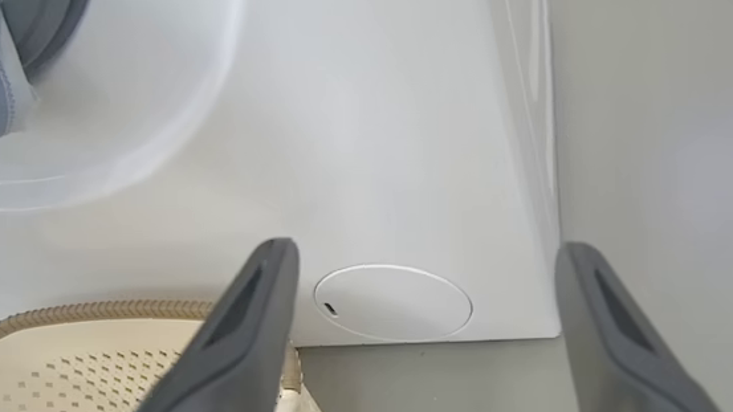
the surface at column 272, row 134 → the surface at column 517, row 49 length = 0.123 m.
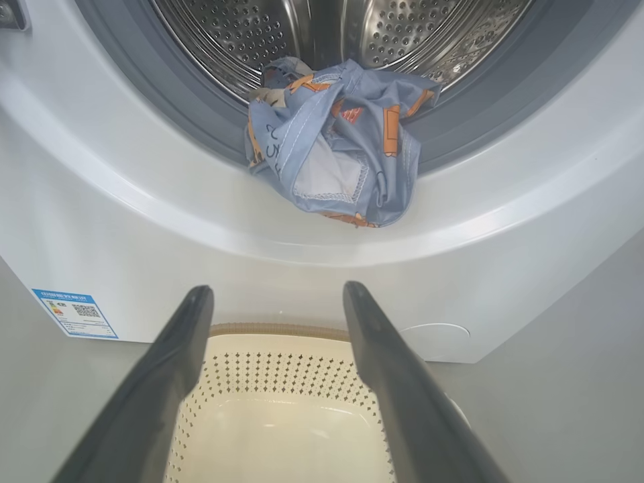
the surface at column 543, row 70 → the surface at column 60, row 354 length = 0.589 m.
